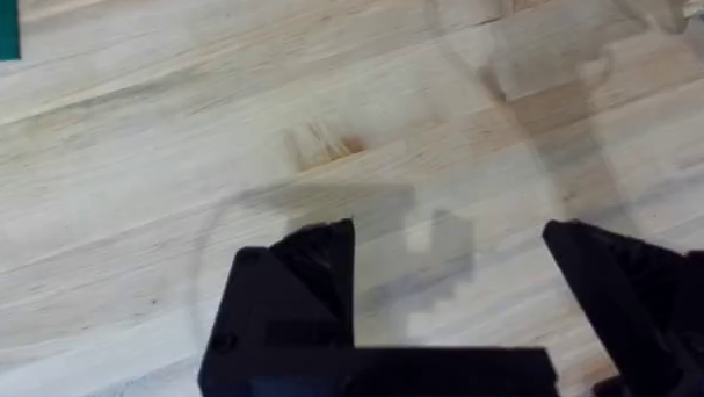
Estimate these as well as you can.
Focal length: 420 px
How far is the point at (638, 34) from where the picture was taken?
18.8 in
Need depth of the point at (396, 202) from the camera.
17.5 in
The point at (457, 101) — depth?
17.9 in
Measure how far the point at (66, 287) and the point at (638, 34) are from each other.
26.2 in
